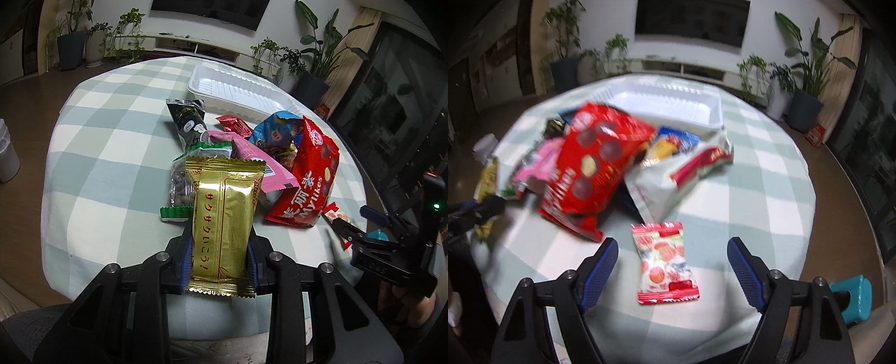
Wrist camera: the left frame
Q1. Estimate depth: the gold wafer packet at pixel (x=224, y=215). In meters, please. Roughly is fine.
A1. 0.10 meters

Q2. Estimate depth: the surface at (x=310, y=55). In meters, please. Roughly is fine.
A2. 1.77 meters

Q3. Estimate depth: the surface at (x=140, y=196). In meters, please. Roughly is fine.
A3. 0.16 meters

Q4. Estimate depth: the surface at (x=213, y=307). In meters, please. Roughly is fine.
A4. 0.11 meters

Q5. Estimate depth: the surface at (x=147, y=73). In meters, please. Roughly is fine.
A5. 0.35 meters

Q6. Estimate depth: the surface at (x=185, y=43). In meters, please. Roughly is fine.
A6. 1.65 meters

